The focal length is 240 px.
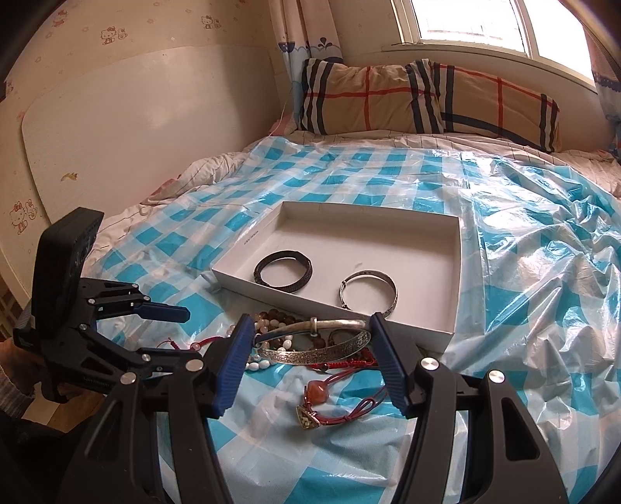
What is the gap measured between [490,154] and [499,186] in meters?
0.262

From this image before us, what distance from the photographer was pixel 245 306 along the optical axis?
0.281 meters

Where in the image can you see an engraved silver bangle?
(314, 354)

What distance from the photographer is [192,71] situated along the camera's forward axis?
2.311 feet

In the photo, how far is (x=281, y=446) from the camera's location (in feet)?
0.426

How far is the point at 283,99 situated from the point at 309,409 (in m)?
1.491

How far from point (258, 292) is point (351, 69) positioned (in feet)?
3.468

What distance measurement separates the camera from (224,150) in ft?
3.279

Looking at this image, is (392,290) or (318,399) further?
(392,290)

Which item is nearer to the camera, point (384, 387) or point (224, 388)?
point (224, 388)

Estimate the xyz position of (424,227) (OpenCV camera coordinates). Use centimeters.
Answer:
(15.5, -4.5, 30.3)

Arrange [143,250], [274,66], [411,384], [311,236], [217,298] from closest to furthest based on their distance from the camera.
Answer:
[411,384], [217,298], [311,236], [143,250], [274,66]

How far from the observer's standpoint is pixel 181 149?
0.815m

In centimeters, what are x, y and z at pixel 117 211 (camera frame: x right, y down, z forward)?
(-70.3, -17.6, 63.5)

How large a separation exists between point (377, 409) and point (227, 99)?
1.265m

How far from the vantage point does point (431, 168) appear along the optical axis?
0.519m

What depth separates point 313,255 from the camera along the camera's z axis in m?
0.330

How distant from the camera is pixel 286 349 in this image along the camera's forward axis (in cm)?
21.1
